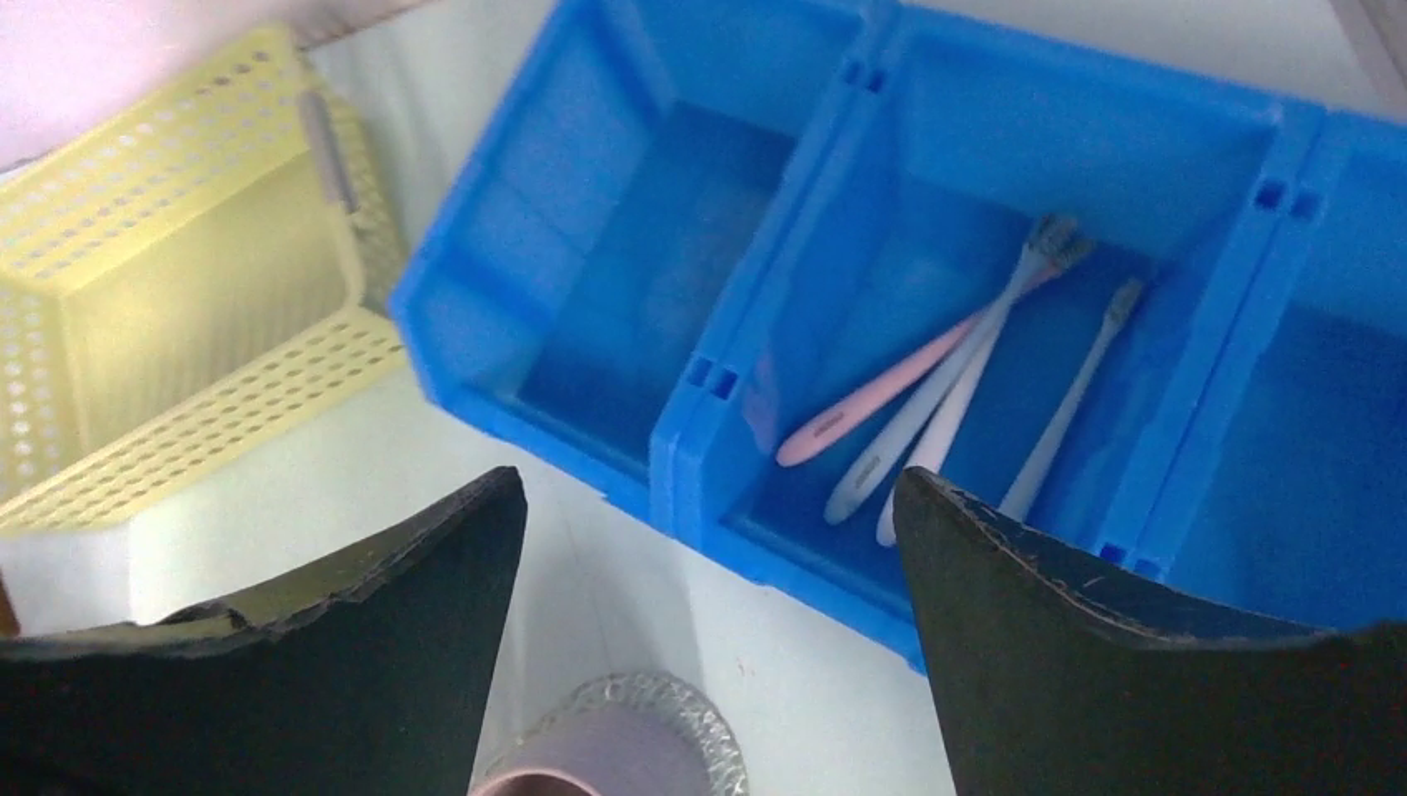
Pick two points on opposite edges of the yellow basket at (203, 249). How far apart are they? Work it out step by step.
Actual size ~ 21.9 cm
Opposite edges: (76, 141), (247, 449)
Apparent size = sqrt((247 - 76)**2 + (449 - 141)**2) = 352 px
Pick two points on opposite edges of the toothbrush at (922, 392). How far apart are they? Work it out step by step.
Actual size ~ 17.6 cm
Opposite edges: (829, 497), (1075, 223)
Apparent size = sqrt((1075 - 829)**2 + (497 - 223)**2) = 368 px
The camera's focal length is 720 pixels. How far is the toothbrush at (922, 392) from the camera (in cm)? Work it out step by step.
Distance from the camera = focal length * actual size / apparent size = 720 * 17.6 / 368 = 34.4 cm
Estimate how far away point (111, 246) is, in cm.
50.3
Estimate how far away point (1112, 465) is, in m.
0.248
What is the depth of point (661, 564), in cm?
36.9
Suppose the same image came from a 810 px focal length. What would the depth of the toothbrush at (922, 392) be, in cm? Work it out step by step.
Distance from the camera = focal length * actual size / apparent size = 810 * 17.6 / 368 = 38.7 cm
